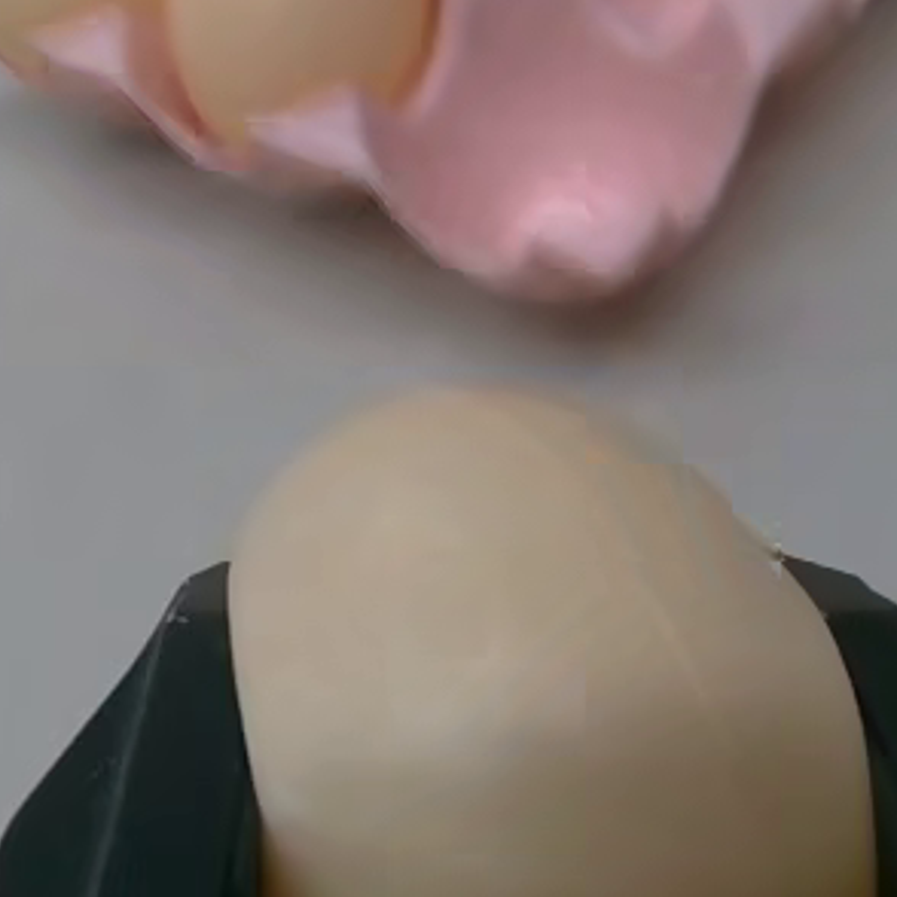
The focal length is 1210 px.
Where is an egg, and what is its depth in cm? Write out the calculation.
Pixel: (550, 712)
Endpoints: (263, 814), (862, 738)
Span in pixels = √((862 - 263)² + (814 - 738)²) = 604 px
Actual span ≈ 3.4 cm
Distance = focal length × actual span / span in pixels = 1210 × 3.4 / 604 = 6.8 cm
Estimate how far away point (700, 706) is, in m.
0.065
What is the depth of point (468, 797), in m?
0.063
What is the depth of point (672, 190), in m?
0.153
